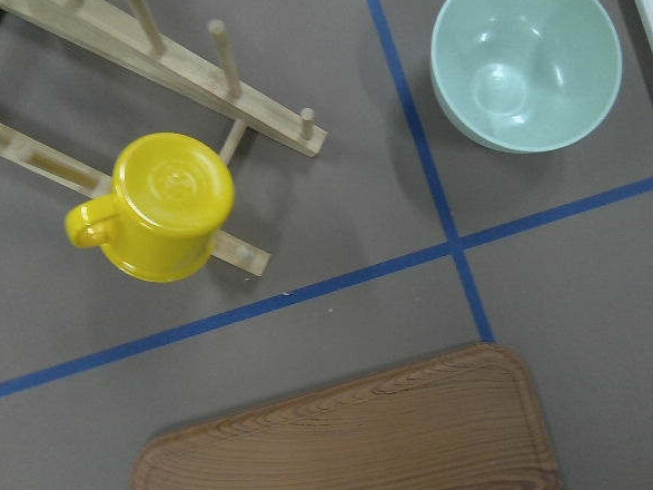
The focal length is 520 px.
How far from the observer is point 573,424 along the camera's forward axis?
396mm

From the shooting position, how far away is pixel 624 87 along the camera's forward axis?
42.0 cm

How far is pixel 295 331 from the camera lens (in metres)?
0.39

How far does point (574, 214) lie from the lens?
0.41 m

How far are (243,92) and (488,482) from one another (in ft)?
1.09

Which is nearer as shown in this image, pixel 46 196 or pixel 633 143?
pixel 46 196

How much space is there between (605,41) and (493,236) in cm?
15.9

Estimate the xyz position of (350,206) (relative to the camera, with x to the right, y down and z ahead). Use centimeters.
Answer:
(1.9, -3.0, 40.2)

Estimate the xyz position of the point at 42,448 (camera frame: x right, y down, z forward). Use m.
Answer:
(-0.208, 0.149, 0.375)

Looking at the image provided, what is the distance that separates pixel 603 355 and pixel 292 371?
9.51 inches

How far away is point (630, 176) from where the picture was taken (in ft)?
1.36

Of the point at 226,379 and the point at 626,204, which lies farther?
the point at 626,204

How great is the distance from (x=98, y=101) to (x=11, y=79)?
69mm

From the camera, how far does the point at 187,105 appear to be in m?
0.40

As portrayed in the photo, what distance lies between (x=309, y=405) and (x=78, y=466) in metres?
0.17

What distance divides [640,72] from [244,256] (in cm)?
35.3

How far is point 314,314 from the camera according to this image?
393 mm

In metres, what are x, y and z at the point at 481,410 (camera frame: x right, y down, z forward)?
(0.114, 0.122, 0.380)

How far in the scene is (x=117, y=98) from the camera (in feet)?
1.31

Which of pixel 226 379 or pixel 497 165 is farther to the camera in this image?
pixel 497 165

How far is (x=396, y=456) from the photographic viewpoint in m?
0.37
